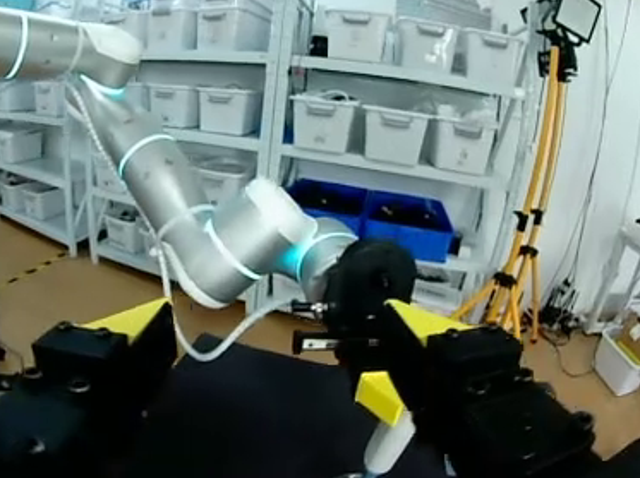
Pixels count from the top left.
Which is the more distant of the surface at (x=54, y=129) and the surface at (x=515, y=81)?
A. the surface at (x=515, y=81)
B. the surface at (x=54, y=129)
B. the surface at (x=54, y=129)
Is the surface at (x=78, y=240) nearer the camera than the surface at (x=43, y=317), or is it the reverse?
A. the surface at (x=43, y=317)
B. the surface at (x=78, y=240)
A. the surface at (x=43, y=317)
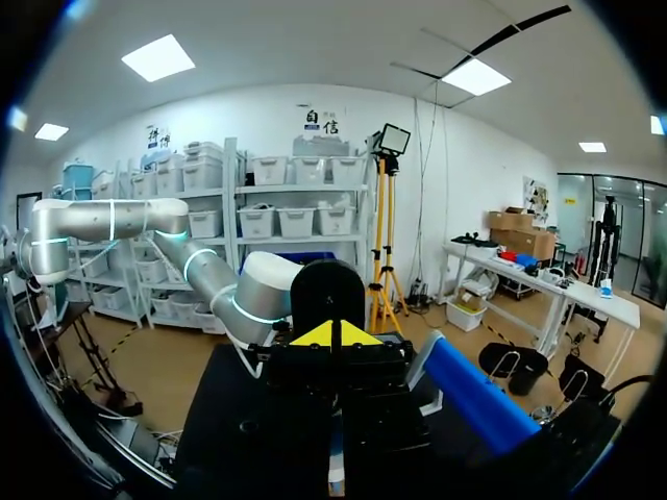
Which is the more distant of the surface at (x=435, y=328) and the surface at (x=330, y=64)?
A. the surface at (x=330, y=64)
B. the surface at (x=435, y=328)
B. the surface at (x=435, y=328)
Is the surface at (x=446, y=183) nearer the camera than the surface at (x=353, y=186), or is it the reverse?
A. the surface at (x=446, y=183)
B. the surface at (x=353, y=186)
B. the surface at (x=353, y=186)
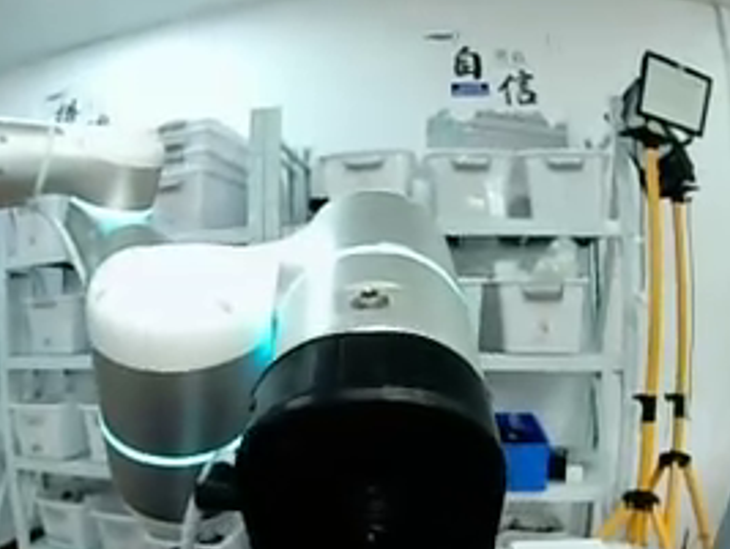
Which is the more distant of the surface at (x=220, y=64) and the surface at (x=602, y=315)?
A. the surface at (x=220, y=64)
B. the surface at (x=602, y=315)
A. the surface at (x=220, y=64)
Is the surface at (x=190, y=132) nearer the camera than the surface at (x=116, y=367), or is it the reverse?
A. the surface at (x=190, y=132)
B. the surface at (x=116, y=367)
B. the surface at (x=116, y=367)
